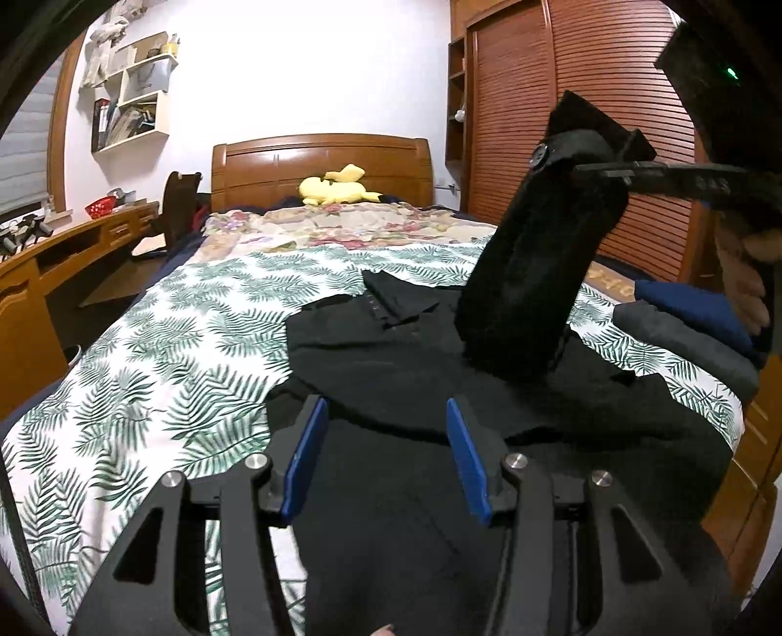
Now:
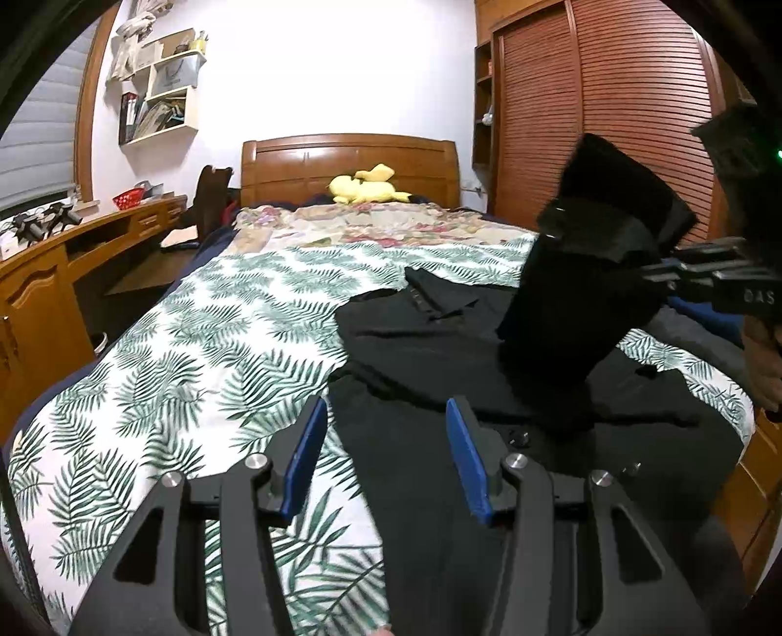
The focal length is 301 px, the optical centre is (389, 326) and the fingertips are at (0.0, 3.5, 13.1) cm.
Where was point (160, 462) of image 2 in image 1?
[107, 483]
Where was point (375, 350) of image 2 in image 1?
[316, 365]
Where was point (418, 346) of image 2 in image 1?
[368, 358]
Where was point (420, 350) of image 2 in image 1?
[370, 362]
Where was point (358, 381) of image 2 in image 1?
[295, 399]
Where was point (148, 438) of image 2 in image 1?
[98, 459]
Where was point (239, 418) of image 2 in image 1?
[182, 438]
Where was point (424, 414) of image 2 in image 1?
[371, 432]
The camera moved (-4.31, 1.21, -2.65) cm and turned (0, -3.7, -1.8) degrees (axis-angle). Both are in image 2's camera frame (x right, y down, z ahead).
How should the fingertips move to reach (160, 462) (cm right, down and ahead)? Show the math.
In image 1: (107, 483)
Lens distortion: too large to triangulate
Depth: about 19.8 cm
Right of the camera: about -21.4 cm
Down from the camera: about 12.7 cm
From the fingertips = (right, down, depth) - fingertips = (-21.4, 12.7, 19.8) - (0.0, 3.5, 13.1) = (-21.4, 9.2, 6.7) cm
Is that point where the fingertips would close? no
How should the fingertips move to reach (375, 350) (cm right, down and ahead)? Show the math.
In image 1: (316, 365)
Lens distortion: small
Corrected for the turn = (316, 365) rotated by (0, 3.7, 1.8) degrees = (335, 362)
Disparity in x = 335 - 375 = -40 px
Pixels from centre = 335 - 389 = -54 px
Depth = (focal length * move right - pixels from centre * move ahead) / disparity = (301 * (-4.31) - (-54) * (-2.65)) / (-40) = (-1297.31 - 143.1) / (-40) = -1440.41 / (-40) = 36.0 cm
Right of the camera = (x - centre x) * depth / focal length = (375 - 389) * 36.0 / 301 = -1.7 cm
Down from the camera = (y - centre y) * depth / focal length = (350 - 326) * 36.0 / 301 = 2.9 cm
From the fingertips = (right, down, depth) - fingertips = (-1.7, 2.9, 36.0) - (0.0, 3.5, 13.1) = (-1.7, -0.6, 22.9) cm
Is that point where the fingertips would close? no
